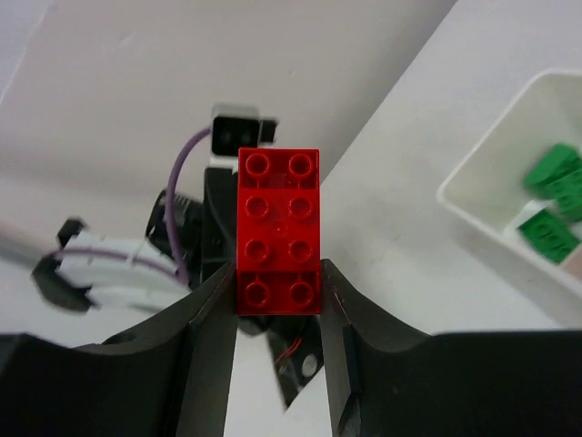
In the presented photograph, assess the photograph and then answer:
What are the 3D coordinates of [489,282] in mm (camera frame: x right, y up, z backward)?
(195, -61, -353)

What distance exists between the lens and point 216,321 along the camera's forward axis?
3.95 inches

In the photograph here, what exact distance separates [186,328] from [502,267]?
1.159 feet

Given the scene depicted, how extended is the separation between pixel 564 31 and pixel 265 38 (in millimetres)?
454

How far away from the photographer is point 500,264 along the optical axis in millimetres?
352

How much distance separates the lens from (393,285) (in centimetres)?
45.3

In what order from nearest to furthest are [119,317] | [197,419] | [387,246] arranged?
[197,419]
[387,246]
[119,317]

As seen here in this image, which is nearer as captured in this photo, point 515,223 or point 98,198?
point 515,223

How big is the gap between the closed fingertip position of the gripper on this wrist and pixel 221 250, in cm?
14.5

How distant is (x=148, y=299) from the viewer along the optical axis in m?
0.508

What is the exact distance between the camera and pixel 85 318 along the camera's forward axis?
803 millimetres

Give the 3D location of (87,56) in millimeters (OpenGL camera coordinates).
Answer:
(-343, 274, -594)

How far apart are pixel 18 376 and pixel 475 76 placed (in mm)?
600

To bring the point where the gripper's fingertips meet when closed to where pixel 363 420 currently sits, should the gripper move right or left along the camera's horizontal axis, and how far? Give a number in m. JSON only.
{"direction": "right", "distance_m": 0.018}

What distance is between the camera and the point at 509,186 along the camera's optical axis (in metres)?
0.343

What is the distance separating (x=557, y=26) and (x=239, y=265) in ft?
1.708

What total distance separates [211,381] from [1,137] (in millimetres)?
729

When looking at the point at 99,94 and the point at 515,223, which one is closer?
the point at 515,223

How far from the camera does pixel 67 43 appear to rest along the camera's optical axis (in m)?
0.578

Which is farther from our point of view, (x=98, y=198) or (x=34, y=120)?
(x=98, y=198)

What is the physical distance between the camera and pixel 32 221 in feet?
2.243

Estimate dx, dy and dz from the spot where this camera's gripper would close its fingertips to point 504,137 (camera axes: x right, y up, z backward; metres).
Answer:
(0.196, 0.094, -0.172)

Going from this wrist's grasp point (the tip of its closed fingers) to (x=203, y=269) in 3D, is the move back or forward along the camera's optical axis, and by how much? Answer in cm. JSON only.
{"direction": "forward", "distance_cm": 13.1}

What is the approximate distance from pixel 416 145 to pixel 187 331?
536 mm

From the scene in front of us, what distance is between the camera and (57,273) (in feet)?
1.541

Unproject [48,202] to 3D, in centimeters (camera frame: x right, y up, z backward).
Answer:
(-46.5, 3.5, -67.7)

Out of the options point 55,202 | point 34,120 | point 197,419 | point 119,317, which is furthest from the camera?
point 119,317
